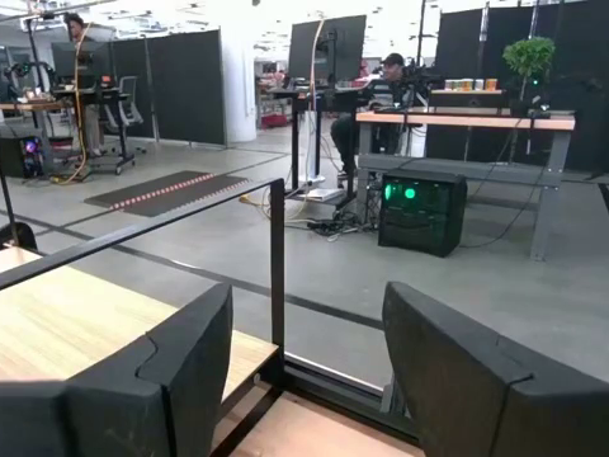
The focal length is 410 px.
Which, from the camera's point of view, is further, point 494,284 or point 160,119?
point 160,119

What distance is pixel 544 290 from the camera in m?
2.221

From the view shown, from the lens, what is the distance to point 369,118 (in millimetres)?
2207

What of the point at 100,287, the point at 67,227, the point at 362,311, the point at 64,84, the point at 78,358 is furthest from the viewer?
the point at 64,84

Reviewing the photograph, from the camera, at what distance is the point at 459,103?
2113 millimetres

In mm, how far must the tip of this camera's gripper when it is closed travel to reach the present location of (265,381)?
255

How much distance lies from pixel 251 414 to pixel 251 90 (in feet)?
16.294

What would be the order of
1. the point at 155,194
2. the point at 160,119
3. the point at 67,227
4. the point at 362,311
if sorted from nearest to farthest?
the point at 362,311 < the point at 67,227 < the point at 155,194 < the point at 160,119

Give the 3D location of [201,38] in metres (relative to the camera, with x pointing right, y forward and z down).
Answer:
(-1.134, 4.414, -2.079)

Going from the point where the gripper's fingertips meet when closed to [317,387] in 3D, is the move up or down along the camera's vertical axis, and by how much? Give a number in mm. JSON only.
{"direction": "down", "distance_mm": 110}

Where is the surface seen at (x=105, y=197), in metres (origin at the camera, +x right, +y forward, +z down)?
(-1.639, 3.262, -0.257)

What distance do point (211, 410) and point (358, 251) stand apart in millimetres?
2543

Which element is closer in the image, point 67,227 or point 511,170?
point 511,170

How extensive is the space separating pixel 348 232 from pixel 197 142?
2.744 metres

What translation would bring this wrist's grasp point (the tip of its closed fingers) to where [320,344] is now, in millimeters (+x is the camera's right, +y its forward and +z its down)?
(62, 1592, 460)

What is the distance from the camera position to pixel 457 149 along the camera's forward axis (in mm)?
3222

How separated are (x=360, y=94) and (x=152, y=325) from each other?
2332 millimetres

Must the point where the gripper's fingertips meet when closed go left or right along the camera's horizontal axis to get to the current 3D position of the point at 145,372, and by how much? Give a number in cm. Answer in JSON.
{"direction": "left", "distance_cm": 2.5}

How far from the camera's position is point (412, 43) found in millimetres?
3863

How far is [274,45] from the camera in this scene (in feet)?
16.380

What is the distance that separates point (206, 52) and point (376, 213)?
2918 millimetres

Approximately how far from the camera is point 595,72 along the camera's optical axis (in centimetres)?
325.5

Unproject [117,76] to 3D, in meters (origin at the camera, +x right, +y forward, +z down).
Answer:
(-2.194, 4.641, -1.780)

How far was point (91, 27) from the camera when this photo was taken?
13.839ft

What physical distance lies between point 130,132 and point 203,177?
186.7cm

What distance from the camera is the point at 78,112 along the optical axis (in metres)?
3.676

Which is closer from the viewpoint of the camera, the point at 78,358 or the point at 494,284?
the point at 78,358
